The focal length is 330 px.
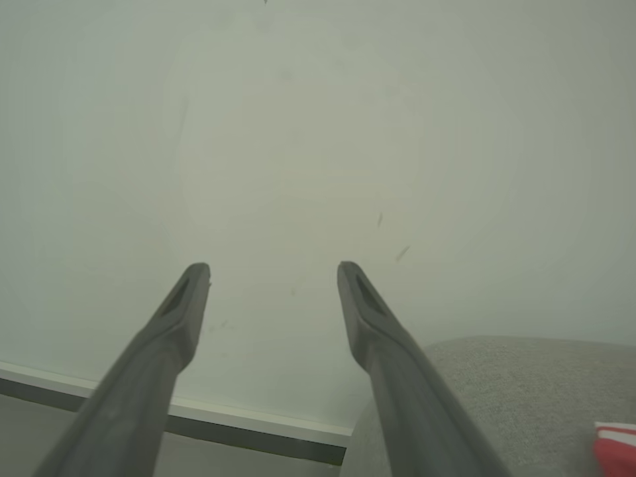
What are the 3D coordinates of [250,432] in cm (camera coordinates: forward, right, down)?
(42.8, -9.6, 27.8)

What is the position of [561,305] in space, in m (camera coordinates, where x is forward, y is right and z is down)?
(0.372, 0.272, 0.075)

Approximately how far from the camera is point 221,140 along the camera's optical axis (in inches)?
13.43

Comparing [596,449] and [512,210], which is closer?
[596,449]

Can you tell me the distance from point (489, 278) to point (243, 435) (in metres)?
0.39

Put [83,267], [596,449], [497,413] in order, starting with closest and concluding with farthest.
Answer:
1. [596,449]
2. [497,413]
3. [83,267]

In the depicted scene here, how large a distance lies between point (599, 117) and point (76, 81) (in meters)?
0.53

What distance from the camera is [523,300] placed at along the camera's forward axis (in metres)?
0.37

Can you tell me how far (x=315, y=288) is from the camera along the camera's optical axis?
14.88 inches

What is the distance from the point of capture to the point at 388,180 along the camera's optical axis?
0.35 m

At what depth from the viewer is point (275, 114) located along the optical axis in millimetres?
334

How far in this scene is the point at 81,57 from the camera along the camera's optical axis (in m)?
0.32

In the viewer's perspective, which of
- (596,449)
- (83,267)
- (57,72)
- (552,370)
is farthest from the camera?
(83,267)

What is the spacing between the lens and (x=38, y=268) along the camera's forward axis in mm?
384

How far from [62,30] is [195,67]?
153 millimetres

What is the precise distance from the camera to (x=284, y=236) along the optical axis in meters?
0.36

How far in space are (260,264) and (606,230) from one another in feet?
1.21

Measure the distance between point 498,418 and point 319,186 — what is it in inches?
9.99

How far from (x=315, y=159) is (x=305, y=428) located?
34.8 centimetres

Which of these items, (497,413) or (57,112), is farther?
(57,112)

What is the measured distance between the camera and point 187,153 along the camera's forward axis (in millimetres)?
345

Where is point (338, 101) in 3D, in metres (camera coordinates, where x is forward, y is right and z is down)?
(0.330, 0.019, -0.135)

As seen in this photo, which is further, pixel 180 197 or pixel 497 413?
pixel 180 197
